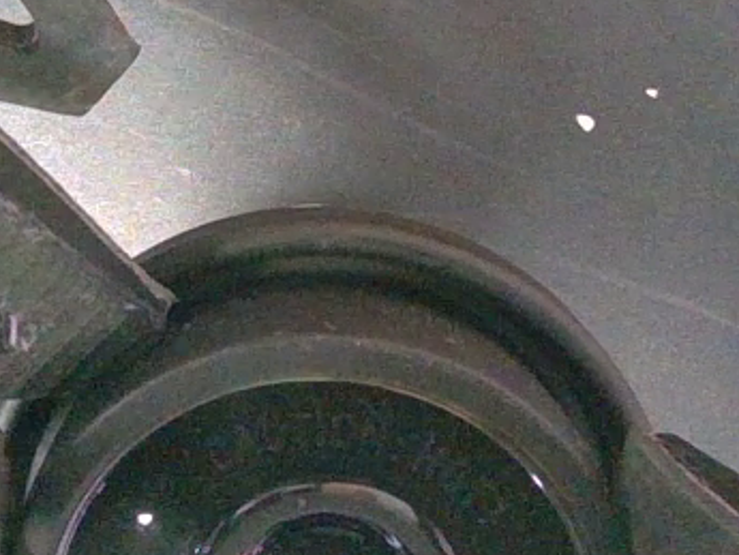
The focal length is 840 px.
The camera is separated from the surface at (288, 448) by 0.092 meters.
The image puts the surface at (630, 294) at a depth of 0.217 meters.
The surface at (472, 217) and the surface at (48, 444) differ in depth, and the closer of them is the surface at (48, 444).
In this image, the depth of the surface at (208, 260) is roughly 0.097 meters.
